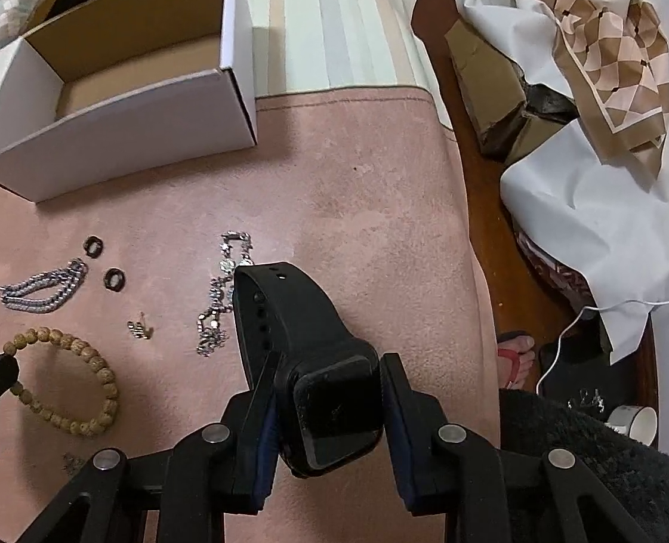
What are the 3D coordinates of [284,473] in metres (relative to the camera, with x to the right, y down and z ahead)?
(-0.026, 0.106, 0.172)

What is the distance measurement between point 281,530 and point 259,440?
5.27 inches

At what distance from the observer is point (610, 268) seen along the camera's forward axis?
44.2cm

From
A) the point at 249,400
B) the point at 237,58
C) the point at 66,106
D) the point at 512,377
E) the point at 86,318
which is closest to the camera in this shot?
the point at 249,400

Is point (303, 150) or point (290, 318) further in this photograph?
point (303, 150)

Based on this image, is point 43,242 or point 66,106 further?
point 66,106

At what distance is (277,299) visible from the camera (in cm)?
11.4

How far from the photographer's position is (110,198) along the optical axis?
20.4cm

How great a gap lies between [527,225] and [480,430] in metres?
0.488

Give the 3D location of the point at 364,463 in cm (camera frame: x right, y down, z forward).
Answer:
(1.6, 10.0, 17.3)

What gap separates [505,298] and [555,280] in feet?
0.373

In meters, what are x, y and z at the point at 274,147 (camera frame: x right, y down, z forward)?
(-0.036, -0.074, 0.210)

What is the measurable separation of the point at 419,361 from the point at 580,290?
46.4cm

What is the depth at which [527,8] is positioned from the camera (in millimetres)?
504

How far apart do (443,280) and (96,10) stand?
29.6cm

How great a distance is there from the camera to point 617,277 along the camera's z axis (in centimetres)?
43.8

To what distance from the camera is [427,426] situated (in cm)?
8.4

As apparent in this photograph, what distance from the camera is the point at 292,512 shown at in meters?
0.167

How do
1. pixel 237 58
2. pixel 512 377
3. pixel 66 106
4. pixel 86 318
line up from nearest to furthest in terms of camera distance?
pixel 237 58, pixel 86 318, pixel 66 106, pixel 512 377

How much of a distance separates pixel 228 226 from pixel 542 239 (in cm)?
52.5

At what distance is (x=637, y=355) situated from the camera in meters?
0.568

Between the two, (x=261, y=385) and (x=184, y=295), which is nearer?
(x=261, y=385)

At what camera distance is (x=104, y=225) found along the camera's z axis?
0.200 m
